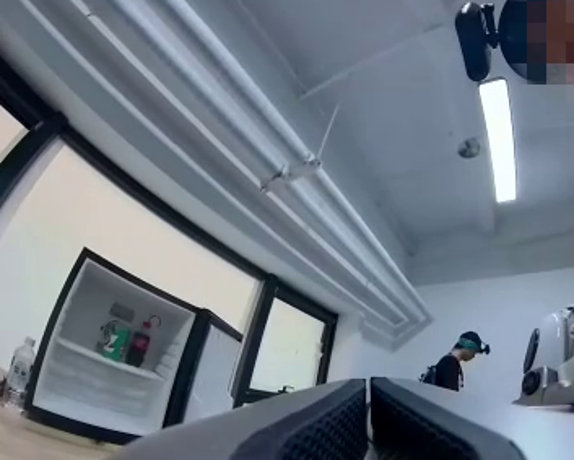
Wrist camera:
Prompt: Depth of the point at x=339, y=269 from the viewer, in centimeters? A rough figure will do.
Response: approximately 203 cm

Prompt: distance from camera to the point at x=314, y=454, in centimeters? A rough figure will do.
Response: approximately 6 cm

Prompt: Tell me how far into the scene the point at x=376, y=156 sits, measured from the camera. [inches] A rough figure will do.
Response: approximately 95 in

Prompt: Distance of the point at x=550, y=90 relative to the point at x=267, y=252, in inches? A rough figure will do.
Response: approximately 105 in

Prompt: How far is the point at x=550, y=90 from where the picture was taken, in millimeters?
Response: approximately 1148 mm

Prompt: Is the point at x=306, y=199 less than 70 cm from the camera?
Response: no

